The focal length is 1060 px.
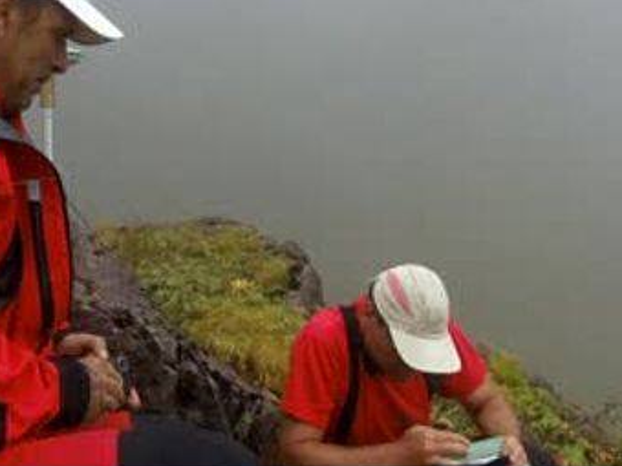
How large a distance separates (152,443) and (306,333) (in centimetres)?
255

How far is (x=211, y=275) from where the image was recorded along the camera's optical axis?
1604 cm

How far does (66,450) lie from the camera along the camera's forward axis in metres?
2.76

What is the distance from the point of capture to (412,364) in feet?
16.5

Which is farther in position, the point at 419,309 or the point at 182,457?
the point at 419,309

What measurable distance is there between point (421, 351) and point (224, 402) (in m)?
2.03

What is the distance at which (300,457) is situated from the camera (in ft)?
16.5

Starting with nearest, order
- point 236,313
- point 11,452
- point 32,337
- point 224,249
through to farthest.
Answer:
1. point 11,452
2. point 32,337
3. point 236,313
4. point 224,249

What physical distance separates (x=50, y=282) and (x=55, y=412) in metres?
0.56

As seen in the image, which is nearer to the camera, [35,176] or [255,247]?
[35,176]

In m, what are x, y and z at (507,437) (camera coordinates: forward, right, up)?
(4.84, 0.83, -0.88)

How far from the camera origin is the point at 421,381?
17.8 feet

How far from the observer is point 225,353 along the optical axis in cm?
1080

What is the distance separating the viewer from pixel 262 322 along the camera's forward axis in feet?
41.4

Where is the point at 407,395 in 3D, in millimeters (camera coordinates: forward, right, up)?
(5332, 447, -783)

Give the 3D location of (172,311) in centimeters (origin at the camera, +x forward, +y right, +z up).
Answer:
(1330, -174, -99)

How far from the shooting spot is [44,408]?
2.82 meters

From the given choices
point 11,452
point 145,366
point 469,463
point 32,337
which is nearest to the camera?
point 11,452

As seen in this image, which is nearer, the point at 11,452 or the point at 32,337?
the point at 11,452

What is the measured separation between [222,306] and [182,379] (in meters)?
7.45

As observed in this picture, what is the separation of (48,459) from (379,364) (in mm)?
2687

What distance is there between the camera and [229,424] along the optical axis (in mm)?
6805

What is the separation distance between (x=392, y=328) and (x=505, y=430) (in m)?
0.84
